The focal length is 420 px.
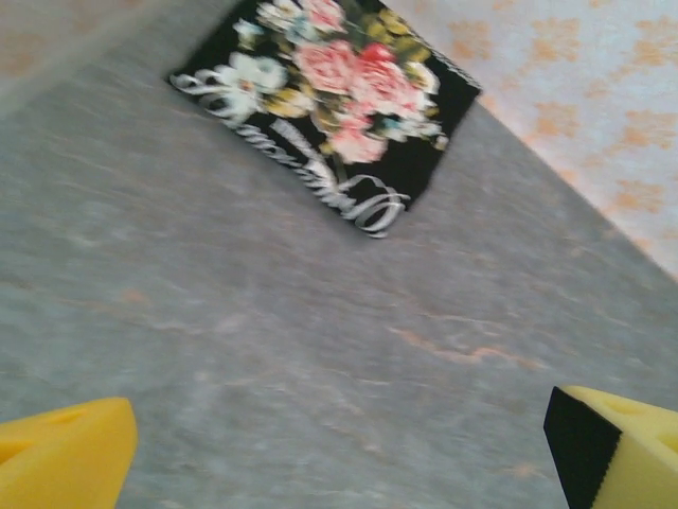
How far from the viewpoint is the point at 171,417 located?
0.30 metres

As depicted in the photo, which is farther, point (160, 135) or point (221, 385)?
point (160, 135)

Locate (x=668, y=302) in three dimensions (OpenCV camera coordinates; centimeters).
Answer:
(43.2, 6.1, 53.2)

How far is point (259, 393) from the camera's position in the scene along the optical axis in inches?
12.90

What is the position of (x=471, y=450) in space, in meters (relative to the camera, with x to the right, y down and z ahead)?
(0.126, 0.177, 0.377)

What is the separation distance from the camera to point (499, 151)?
504mm

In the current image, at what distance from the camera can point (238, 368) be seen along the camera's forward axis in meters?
0.33

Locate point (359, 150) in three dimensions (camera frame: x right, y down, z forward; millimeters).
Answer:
(24, -99, 393)

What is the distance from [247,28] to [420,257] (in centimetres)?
27.2

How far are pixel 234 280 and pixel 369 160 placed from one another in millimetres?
165

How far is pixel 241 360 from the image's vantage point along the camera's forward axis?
13.02 inches

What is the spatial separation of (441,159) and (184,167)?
254 mm

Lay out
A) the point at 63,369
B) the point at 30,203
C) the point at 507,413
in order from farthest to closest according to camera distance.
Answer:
the point at 507,413
the point at 30,203
the point at 63,369

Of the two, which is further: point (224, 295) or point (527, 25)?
point (527, 25)

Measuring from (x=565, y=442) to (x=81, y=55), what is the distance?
439mm

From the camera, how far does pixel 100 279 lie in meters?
0.31

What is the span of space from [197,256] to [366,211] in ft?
0.49

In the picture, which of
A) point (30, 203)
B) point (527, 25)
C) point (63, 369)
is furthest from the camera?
point (527, 25)

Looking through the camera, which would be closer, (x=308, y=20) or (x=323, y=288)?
(x=323, y=288)

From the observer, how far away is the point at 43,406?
278 millimetres

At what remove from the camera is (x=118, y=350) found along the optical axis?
303 millimetres

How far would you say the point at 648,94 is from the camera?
0.43 m

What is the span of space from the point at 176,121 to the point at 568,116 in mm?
434
